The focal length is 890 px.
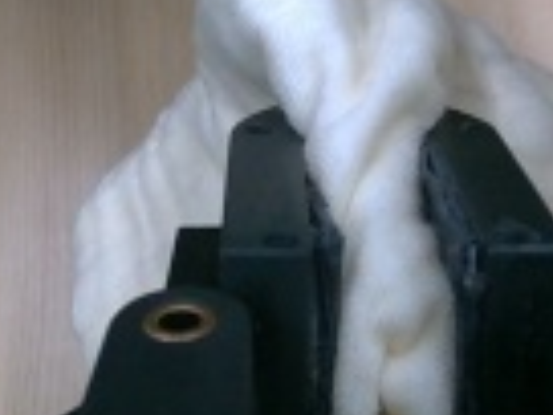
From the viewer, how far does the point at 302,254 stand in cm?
7.6

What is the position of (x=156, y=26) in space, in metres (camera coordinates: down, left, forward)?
(-0.051, 0.033, 0.243)

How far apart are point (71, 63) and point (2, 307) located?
0.228 ft

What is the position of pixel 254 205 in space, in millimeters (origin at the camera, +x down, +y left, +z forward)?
(0, 2, 83)

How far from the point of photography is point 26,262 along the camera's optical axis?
21.8 cm

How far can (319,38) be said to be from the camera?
104 mm

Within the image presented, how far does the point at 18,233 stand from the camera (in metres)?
0.221

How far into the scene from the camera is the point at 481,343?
0.077m

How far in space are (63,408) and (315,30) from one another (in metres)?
0.128

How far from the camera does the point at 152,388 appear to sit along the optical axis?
6.3 centimetres

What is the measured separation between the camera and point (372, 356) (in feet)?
0.282

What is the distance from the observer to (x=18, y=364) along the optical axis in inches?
8.17

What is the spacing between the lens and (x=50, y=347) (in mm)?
208

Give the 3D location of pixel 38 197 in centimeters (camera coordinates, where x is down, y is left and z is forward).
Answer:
(-0.3, 6.0, 22.5)
